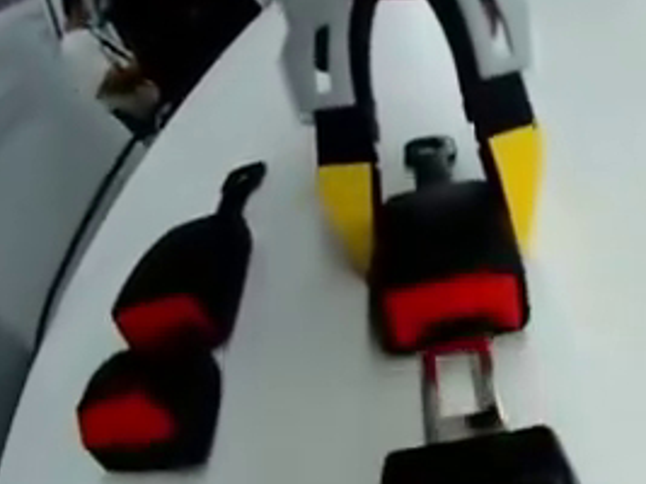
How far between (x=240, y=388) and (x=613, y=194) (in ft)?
0.602

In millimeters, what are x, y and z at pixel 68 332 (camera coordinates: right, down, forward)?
(-148, 44, 263)

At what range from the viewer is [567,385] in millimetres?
142

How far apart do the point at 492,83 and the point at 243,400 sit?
149 millimetres

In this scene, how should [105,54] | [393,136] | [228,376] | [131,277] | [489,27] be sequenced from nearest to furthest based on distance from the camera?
[489,27] < [228,376] < [131,277] < [393,136] < [105,54]

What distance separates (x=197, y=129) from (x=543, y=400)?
38.2 centimetres

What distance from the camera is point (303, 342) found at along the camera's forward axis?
19.7cm

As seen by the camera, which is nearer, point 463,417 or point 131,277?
point 463,417

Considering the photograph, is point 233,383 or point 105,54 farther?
point 105,54

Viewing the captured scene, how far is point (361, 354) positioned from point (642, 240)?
0.123m

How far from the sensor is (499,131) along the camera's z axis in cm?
17.9

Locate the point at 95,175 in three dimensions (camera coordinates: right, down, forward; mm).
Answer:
(-195, -59, 400)

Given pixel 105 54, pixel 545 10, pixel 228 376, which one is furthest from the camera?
pixel 105 54

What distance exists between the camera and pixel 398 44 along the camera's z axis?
1.559 feet

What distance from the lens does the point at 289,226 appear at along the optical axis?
0.265m

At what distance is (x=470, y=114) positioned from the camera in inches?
7.32

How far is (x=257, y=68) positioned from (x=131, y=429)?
0.464 meters

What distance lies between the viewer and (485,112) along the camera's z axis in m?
0.179

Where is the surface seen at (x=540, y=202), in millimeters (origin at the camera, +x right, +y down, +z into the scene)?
(98, -20, 218)

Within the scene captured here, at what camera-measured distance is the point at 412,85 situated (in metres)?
0.372

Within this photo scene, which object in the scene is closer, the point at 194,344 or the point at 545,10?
the point at 194,344

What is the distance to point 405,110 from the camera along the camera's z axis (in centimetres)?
33.9

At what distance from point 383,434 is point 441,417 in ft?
0.064
